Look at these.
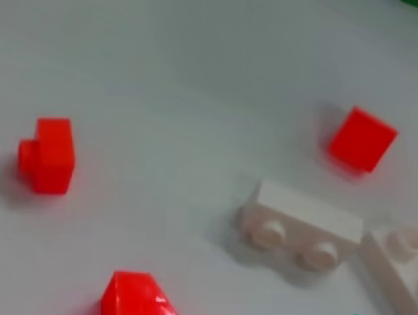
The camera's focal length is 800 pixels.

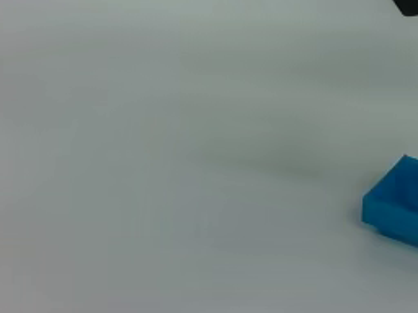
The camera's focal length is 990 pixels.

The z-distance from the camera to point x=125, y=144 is 37.1 cm.
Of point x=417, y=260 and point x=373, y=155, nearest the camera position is point x=417, y=260.
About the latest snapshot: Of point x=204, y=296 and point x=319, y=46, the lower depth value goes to point x=204, y=296.
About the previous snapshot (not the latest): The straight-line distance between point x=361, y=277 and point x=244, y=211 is 4.0 cm.
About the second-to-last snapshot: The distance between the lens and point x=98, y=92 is 25.1 cm.
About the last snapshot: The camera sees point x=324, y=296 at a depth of 29.1 cm.
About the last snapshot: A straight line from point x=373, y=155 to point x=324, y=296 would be 8.5 cm long.
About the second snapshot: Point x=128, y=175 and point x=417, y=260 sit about 10.5 cm from each other.
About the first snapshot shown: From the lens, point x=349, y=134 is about 26.0 cm away.
